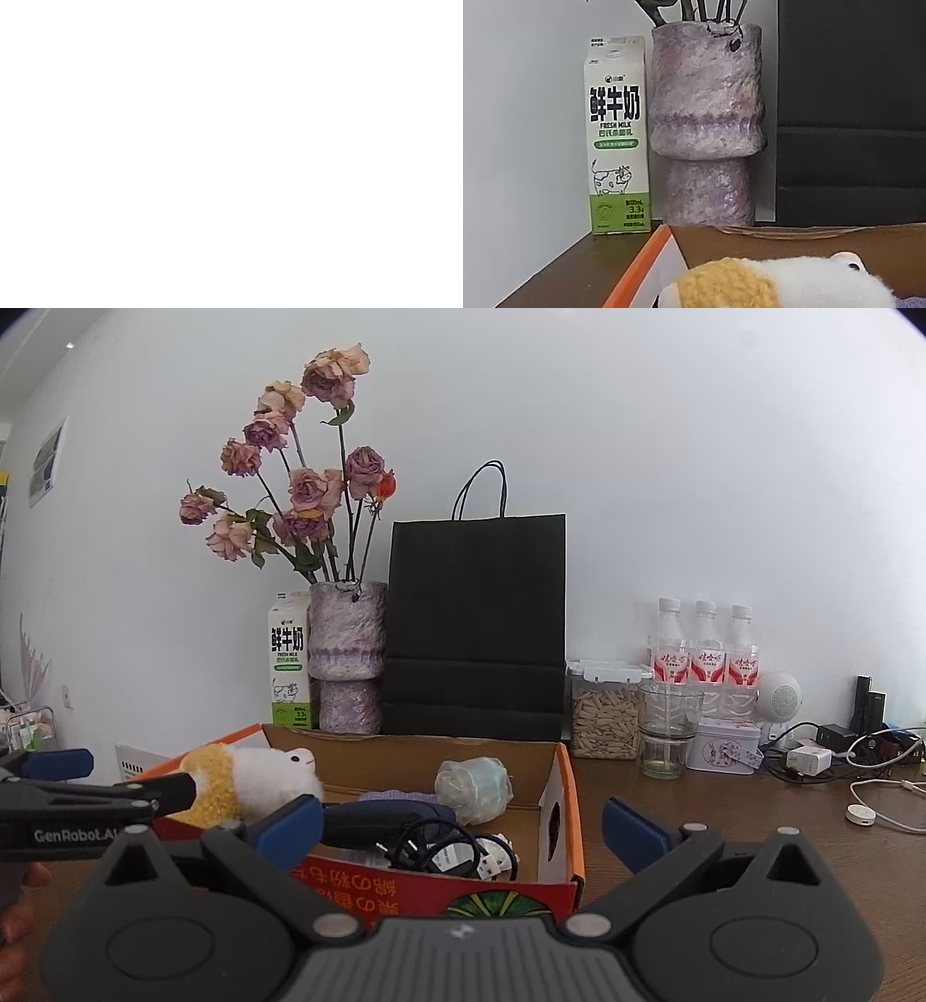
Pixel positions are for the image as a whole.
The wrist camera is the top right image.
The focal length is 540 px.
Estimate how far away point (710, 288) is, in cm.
24.2
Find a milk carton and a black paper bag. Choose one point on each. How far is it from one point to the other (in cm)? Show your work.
Milk carton: at (617, 138), depth ≈ 60.6 cm
Black paper bag: at (891, 88), depth ≈ 56.0 cm
Difference across the image ≈ 30.9 cm
Depth difference = 60.6 − 56.0 = 4.6 cm
Total distance = √(difference across the image² + depth difference²) = √(30.9² + 4.6²) = 31.2 cm
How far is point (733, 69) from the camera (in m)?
0.564
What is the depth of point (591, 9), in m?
0.673
